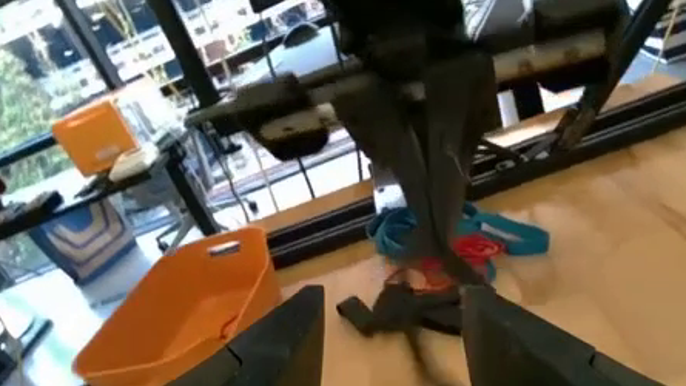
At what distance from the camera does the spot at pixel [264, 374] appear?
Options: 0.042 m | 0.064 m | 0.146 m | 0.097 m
0.064 m

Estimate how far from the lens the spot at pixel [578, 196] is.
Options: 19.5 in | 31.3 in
19.5 in

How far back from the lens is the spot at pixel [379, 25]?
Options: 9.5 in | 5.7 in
9.5 in

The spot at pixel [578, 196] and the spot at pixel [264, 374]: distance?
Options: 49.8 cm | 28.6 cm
49.8 cm

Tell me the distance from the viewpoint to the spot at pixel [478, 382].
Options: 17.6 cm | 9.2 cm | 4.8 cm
9.2 cm

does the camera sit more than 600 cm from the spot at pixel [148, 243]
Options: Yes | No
No

